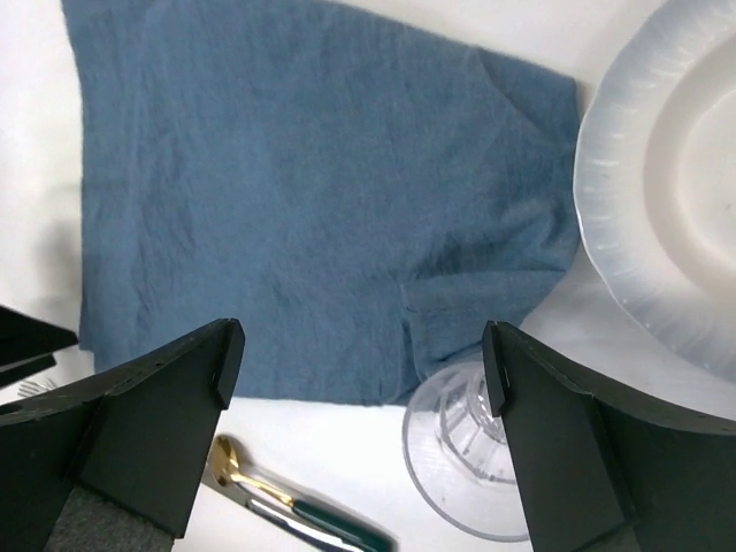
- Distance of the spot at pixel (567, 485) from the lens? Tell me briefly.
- Maybe 0.089 m.
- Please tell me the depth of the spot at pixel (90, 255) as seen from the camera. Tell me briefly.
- Around 0.450 m.
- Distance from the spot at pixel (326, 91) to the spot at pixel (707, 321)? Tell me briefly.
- Just about 0.274 m.
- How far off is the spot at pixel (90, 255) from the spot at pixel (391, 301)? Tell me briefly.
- Roughly 0.331 m in a straight line.
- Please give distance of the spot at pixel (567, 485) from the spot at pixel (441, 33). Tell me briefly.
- Straight line: 0.283 m.
